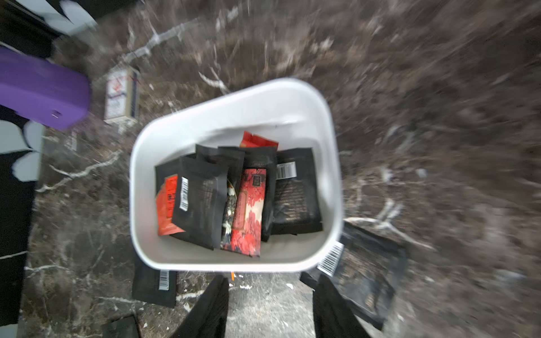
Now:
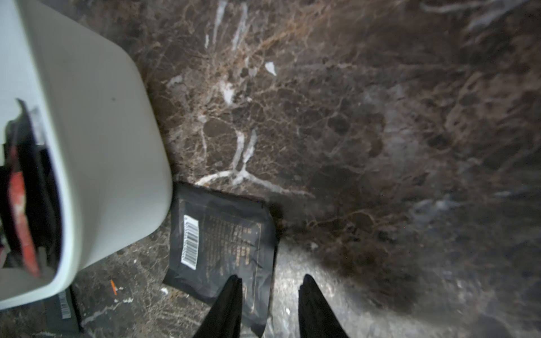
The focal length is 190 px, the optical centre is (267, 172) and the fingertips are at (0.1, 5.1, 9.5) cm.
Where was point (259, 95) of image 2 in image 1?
[409, 183]
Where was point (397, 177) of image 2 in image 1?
[491, 253]
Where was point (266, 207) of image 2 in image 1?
[402, 249]
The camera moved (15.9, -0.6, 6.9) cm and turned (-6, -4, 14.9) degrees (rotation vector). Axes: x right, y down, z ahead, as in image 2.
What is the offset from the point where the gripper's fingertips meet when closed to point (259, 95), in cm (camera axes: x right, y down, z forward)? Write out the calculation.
Same point in image 1: (409, 183)
Lens distortion: small
Corrected for the turn = (409, 183) rotated by (6, 4, -14.9) degrees = (428, 122)
Parallax in x = 428 − 259 = 169 px
Pixels from centre = 428 − 267 = 161 px
Depth = (focal length × move right − pixels from centre × move ahead) / parallax = (190 × 15.9 − 161 × 6.9) / 169 = (3021 − 1110.9) / 169 = 1910.1 / 169 = 11.3 cm
Right of the camera ≈ -0.5 cm
Down from the camera ≈ -4.3 cm
From the fingertips = (right, down, depth) − fingertips = (-0.5, -4.3, 11.3) − (0.1, 5.1, 9.5) = (-0.6, -9.4, 1.8) cm
Between the fingers? no
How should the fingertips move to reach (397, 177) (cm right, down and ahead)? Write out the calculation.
Same point in image 1: (491, 253)
Lens distortion: small
Corrected for the turn = (491, 253) rotated by (6, 4, -14.9) degrees = (532, 172)
Parallax in x = 532 − 397 = 135 px
Pixels from centre = 532 − 267 = 265 px
Depth = (focal length × move right − pixels from centre × move ahead) / parallax = (190 × 15.9 − 265 × 6.9) / 135 = (3021 − 1828.5) / 135 = 1192.5 / 135 = 8.8 cm
Right of the camera = (x − centre x) × depth / focal length = (397 − 267) × 8.8 / 190 = 6.0 cm
Down from the camera = (y − centre y) × depth / focal length = (177 − 172) × 8.8 / 190 = 0.2 cm
From the fingertips = (right, down, depth) − fingertips = (6.0, 0.2, 8.8) − (0.1, 5.1, 9.5) = (5.9, -4.9, -0.7) cm
Between the fingers? no
